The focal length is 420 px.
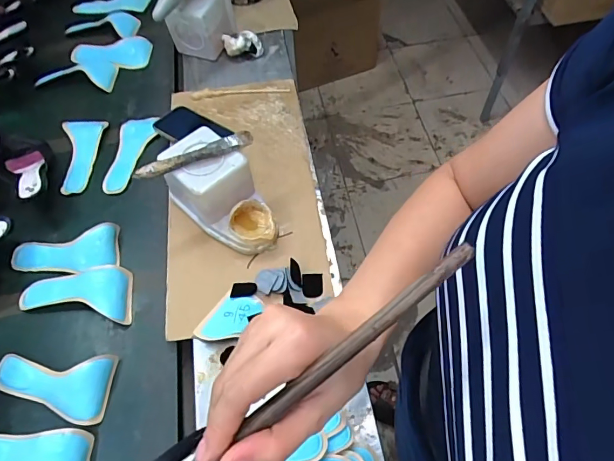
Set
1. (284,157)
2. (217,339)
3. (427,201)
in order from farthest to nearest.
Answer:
(284,157) > (217,339) > (427,201)

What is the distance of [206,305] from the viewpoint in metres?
0.625

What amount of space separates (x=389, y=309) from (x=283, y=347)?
5.9cm

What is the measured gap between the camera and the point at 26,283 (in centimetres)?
70.2

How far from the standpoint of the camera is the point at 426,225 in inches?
13.95

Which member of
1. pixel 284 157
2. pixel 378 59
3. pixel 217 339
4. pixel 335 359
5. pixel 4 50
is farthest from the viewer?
pixel 378 59

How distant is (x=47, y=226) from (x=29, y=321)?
0.171 metres

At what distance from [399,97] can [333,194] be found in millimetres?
582

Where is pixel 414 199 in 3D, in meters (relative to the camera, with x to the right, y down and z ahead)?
(0.098, -0.028, 0.383)

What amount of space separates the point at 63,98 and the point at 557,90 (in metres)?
0.999

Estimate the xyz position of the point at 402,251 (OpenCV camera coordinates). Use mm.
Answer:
(77, 17, 340)

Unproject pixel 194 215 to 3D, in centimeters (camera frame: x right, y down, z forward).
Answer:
(-18.2, -2.4, 67.7)

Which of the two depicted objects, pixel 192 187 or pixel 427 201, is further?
pixel 192 187

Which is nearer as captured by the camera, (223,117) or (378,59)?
(223,117)

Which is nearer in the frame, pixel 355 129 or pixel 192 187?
pixel 192 187

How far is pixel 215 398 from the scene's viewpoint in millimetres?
224

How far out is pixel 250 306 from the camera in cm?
59.9

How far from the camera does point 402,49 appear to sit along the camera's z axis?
80.58 inches

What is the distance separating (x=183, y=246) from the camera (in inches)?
26.53

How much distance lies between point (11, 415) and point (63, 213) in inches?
13.24

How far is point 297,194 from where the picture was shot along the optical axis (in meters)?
0.718

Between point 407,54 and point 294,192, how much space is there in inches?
63.66

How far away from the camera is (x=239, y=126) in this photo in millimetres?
807
